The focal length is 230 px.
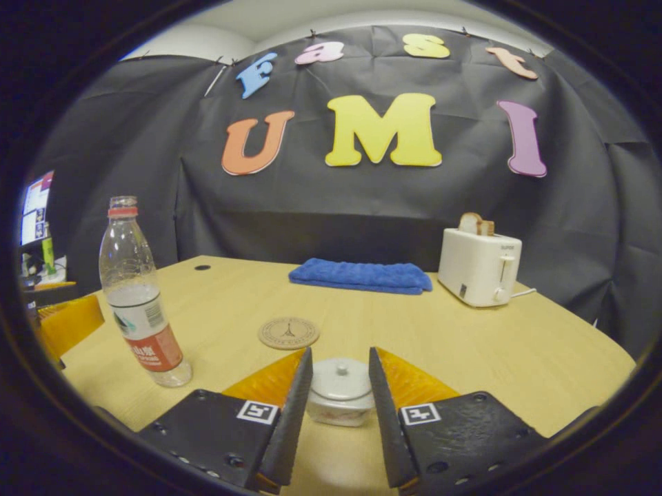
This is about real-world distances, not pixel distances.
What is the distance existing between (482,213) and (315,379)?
0.647 m

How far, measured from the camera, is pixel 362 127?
24.19 inches

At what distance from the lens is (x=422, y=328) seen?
32.7 cm

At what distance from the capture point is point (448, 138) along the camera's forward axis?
0.522 m

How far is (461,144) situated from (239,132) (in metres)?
0.834

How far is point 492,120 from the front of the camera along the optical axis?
1.434 ft

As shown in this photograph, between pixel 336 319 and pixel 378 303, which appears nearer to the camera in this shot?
pixel 336 319

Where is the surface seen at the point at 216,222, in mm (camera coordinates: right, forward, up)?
(-453, 789, 115)

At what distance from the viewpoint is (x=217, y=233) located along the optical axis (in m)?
0.802

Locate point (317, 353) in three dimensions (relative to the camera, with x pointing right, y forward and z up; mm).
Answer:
(-20, 267, -160)

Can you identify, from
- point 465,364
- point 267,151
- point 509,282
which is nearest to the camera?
point 465,364

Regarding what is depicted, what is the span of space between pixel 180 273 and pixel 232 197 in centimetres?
36.5

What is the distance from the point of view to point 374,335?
0.314m

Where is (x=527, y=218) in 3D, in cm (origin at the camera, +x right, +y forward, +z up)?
(60.4, 47.4, 11.2)

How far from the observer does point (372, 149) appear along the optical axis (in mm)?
617

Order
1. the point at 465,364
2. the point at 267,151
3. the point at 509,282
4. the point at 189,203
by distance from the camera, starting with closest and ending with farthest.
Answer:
the point at 465,364 < the point at 509,282 < the point at 267,151 < the point at 189,203

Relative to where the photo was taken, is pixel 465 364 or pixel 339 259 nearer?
pixel 465 364

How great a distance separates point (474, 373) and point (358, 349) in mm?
168

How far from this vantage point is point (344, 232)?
680mm

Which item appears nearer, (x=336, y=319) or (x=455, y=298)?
(x=336, y=319)

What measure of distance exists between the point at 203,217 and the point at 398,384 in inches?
36.93

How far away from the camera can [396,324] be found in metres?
0.346

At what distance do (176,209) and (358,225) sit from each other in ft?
2.499
